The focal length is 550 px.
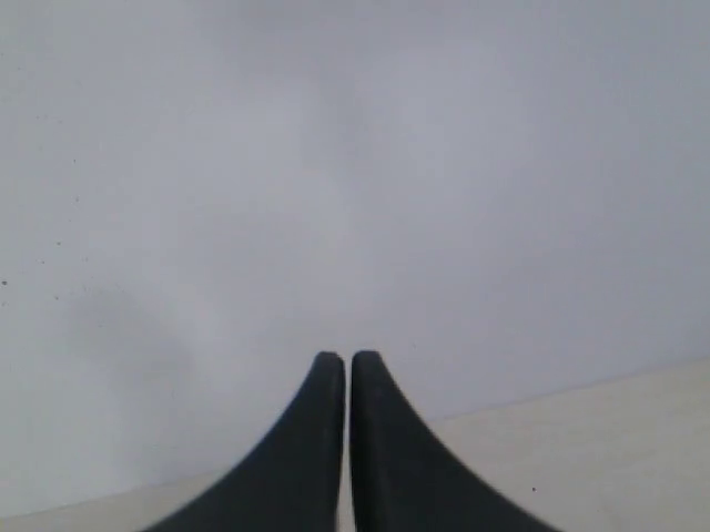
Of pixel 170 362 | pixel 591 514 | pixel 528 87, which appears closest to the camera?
pixel 591 514

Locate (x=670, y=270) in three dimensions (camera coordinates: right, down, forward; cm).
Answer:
(37.7, 3.4, 65.6)

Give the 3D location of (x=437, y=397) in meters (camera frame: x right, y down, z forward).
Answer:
(0.107, 0.197, 0.696)

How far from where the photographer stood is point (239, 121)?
64.9 centimetres

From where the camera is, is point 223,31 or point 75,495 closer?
point 223,31

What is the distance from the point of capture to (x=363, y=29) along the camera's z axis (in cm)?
62.1

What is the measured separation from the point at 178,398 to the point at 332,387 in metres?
0.683

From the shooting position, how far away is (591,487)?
50.4cm

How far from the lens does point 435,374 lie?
0.691 meters

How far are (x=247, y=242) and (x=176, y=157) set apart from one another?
0.431 ft

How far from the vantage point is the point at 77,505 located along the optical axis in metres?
0.735

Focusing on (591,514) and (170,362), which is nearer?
(591,514)

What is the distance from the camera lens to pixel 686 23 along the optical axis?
1.984 ft

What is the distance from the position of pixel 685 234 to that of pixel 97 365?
2.441 feet

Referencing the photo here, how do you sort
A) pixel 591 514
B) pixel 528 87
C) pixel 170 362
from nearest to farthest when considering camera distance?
pixel 591 514, pixel 528 87, pixel 170 362

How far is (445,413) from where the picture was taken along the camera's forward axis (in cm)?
69.9

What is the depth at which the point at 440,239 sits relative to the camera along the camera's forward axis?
2.173ft

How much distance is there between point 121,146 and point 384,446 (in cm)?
66.4

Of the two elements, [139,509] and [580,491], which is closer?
[580,491]

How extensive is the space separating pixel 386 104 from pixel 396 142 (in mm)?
45

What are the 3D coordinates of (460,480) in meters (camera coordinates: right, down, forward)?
(0.014, 0.030, 0.071)

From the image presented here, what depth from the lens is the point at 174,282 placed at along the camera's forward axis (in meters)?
0.690

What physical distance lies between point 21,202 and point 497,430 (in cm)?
63.9
